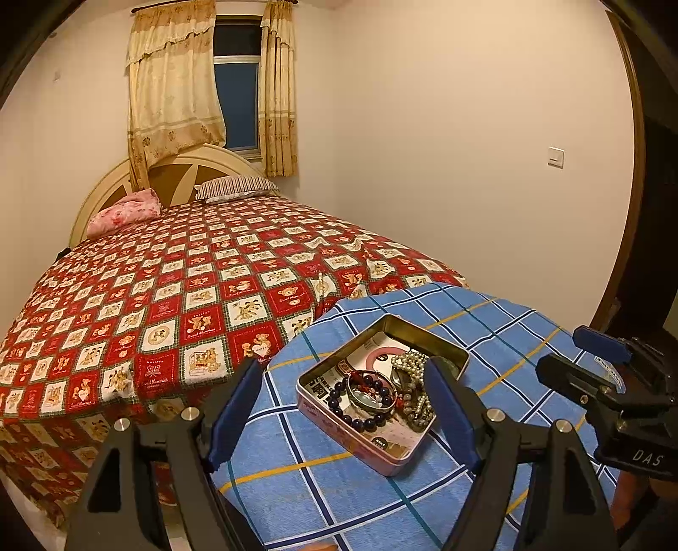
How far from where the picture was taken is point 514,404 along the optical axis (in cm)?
28.5

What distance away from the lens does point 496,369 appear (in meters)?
0.345

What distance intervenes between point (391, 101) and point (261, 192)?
1195 mm

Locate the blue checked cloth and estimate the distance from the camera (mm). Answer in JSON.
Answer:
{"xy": [487, 331], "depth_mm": 422}

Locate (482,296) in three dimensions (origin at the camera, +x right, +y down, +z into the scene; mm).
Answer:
(308, 9, 511)

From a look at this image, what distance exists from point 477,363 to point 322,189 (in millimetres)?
2398

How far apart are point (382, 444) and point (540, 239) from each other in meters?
1.312

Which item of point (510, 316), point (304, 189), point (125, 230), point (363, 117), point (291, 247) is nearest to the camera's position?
point (510, 316)

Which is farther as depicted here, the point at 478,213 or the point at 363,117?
the point at 363,117

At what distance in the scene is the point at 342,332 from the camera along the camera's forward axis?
419 millimetres

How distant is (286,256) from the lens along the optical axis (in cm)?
73.3

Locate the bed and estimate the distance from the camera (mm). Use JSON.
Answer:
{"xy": [191, 276], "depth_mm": 623}

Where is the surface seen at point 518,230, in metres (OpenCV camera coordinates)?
(0.933, -0.329, 1.122)

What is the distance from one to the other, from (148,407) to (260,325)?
264 millimetres

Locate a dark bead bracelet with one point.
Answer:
(360, 401)

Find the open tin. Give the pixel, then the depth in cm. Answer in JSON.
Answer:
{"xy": [384, 394], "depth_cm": 30.4}

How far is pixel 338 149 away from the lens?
2.201m

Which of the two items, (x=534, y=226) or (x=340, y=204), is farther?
(x=340, y=204)

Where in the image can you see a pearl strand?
[413, 373]

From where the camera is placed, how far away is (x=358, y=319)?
444 mm

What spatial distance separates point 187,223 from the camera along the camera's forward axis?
1.181 metres

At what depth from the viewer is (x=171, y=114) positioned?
4.298ft
